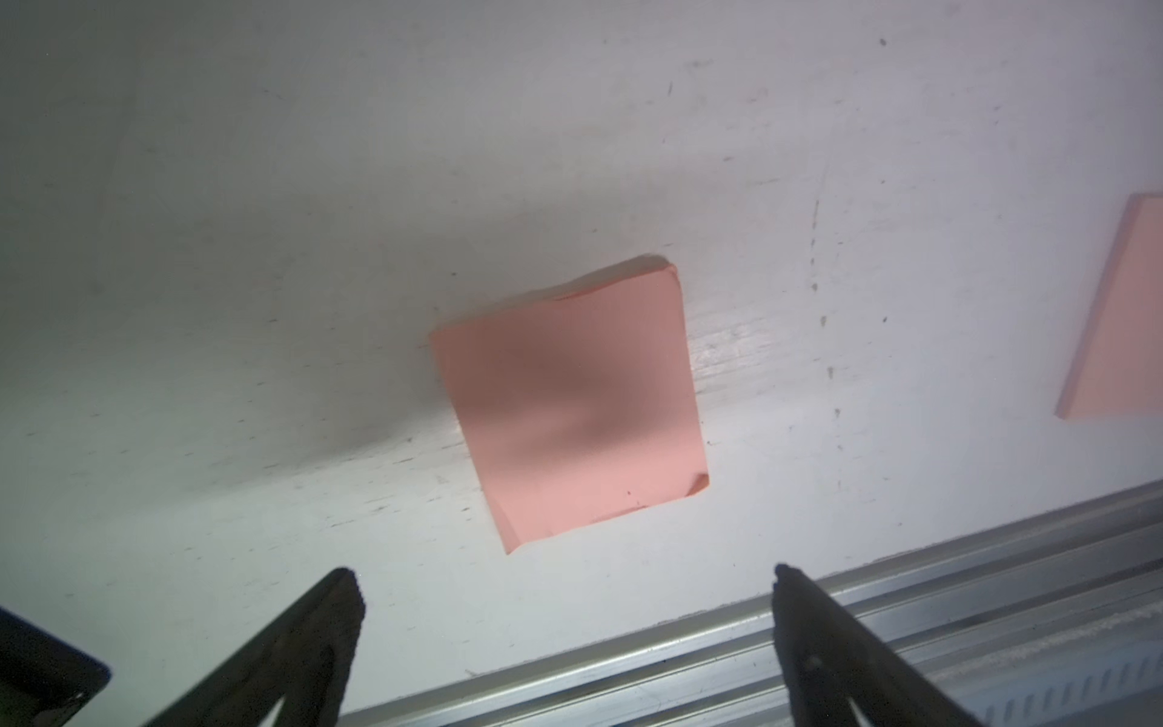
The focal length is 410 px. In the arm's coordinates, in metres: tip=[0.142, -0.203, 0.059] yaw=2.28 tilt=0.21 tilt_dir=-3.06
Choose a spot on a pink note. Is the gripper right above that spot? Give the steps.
Pink note: at (567, 372)
Going straight down, the gripper lands at: (558, 468)
Offset right in the picture ≈ 0.004 m
Offset up in the picture ≈ 0.034 m
Picture right, in the arm's axes = (cos(yaw), sin(yaw)) = (cos(2.28), sin(2.28)) = (-0.651, 0.759)
Picture up, in the arm's axes = (-sin(yaw), cos(yaw)) = (-0.759, -0.651)
Move = offset right * picture right + offset up * picture up = 0.004 * (-0.651, 0.759) + 0.034 * (-0.759, -0.651) = (-0.028, -0.019) m
Target = tip + move = (0.142, -0.203) + (-0.028, -0.019) = (0.114, -0.222) m
Length of the move = sqrt((-0.028)^2 + (-0.019)^2) = 0.034 m
Lined up (within 0.02 m)? 0.034 >= 0.02, so no
